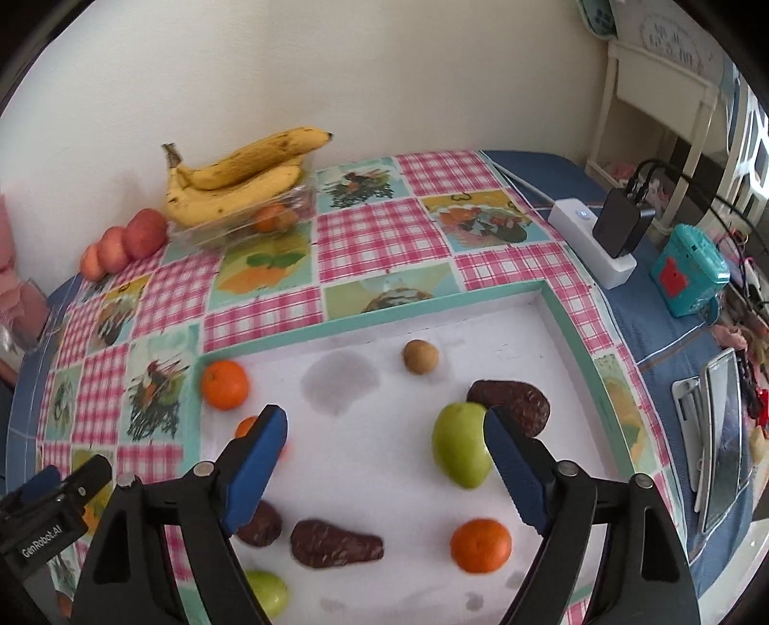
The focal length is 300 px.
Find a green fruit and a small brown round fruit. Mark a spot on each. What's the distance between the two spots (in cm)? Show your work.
Green fruit: pixel (460, 452), depth ≈ 14.7 cm
Small brown round fruit: pixel (420, 355), depth ≈ 19.3 cm
Gap across the image ≈ 5.3 cm
Depth gap = 19.3 - 14.7 = 4.6 cm
Straight-line distance = sqrt(gap across the image^2 + depth gap^2) = sqrt(5.3^2 + 4.6^2) = 7.0 cm
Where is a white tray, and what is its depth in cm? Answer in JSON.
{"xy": [361, 469], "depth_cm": 17.6}
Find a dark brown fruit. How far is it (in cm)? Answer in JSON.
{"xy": [318, 543], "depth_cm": 12.8}
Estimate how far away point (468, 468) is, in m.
0.144
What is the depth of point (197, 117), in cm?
27.4
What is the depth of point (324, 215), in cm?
32.7
